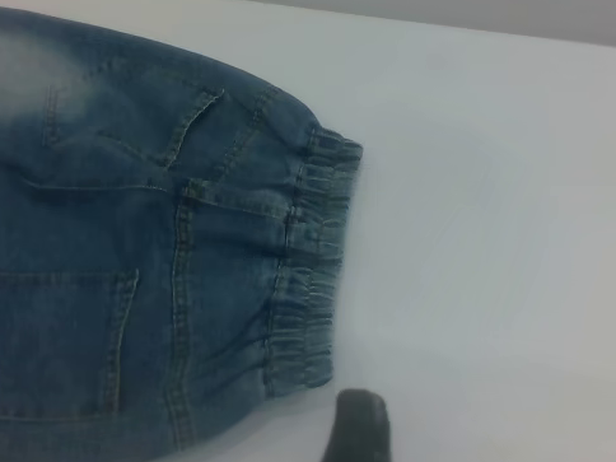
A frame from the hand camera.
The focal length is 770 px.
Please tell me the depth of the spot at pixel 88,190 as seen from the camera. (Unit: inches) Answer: Around 21.6in
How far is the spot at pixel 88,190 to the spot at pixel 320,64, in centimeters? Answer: Around 26.9cm
